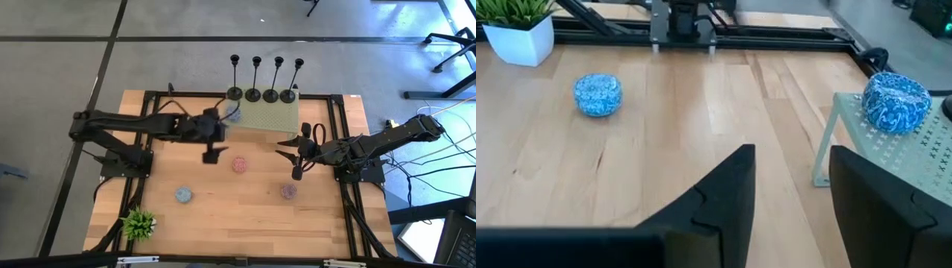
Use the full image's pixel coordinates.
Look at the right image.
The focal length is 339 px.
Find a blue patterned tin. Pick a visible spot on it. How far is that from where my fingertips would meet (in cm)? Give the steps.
Where the fingertips would meet: at (797, 159), depth ≈ 10.9 cm
Blue patterned tin: at (898, 103), depth ≈ 30.7 cm
Forward = object depth − fingertip depth = 30.7 − 10.9 = 19.8 cm
Right of the fingertips ≈ 11.2 cm
Down from the fingertips ≈ -1.8 cm
Straight-line distance = √(forward² + right² + down²) = √(19.8² + 11.2² + (-1.8)²) = 22.8 cm
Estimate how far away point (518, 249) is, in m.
0.034
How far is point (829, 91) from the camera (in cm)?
62.6
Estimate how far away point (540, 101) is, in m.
0.480
